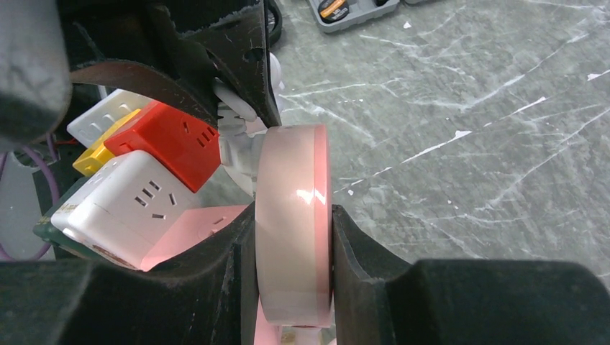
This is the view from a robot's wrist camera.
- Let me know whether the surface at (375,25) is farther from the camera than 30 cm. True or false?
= True.
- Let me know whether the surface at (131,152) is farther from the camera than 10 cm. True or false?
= True.
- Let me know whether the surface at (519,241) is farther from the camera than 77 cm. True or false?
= False.
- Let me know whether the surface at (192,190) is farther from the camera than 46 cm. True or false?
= False.
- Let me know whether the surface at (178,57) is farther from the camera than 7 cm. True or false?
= True.
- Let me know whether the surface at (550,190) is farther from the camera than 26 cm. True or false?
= True.
